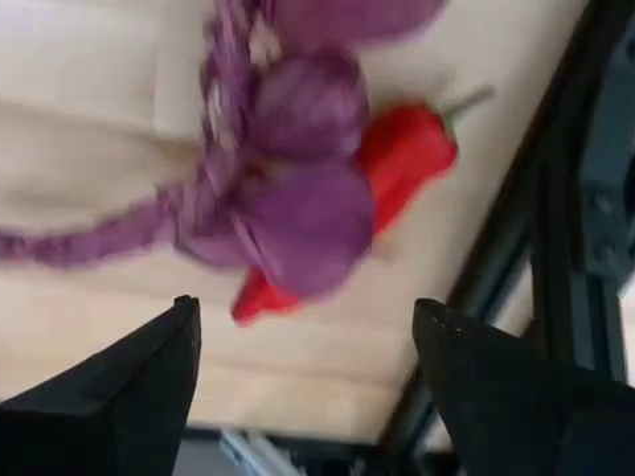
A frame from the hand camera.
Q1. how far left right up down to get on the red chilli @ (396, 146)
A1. Adjust 3.7 cm to the right and 3.2 cm up.

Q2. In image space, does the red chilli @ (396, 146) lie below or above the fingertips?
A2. In the camera image, the red chilli @ (396, 146) is above the fingertips.

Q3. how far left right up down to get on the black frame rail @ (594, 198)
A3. Adjust 10.6 cm to the right and 1.6 cm up.

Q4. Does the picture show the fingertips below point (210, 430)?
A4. No.

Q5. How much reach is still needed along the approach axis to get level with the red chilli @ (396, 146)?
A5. 7.4 cm along the approach axis.

